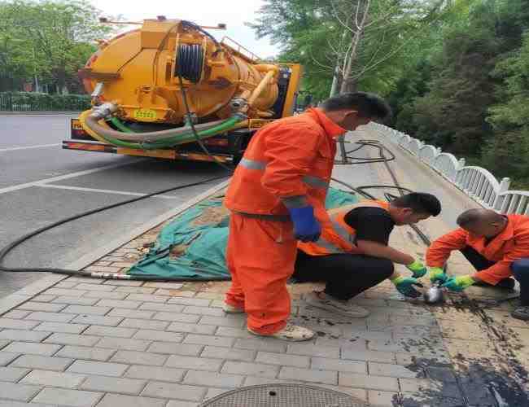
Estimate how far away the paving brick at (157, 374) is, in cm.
238.0
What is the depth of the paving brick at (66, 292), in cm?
328.9
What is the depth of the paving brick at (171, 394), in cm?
224.6
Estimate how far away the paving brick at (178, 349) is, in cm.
262.9
